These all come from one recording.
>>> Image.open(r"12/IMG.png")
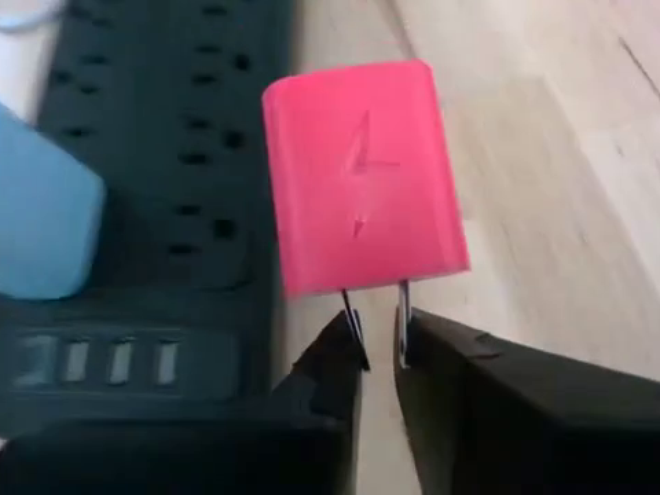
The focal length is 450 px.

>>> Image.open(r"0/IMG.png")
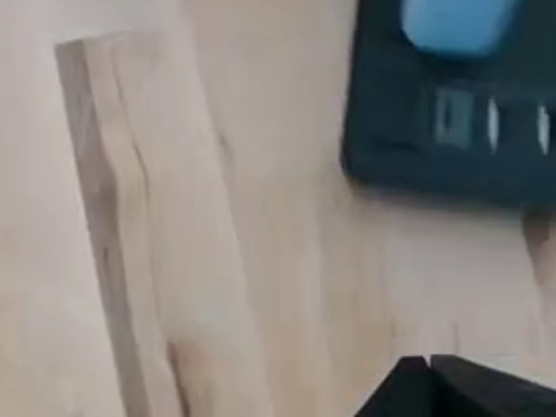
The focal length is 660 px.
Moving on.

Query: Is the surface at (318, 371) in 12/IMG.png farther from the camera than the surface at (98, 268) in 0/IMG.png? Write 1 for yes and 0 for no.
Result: 0
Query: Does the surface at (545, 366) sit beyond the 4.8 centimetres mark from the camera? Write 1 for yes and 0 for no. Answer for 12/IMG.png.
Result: 1
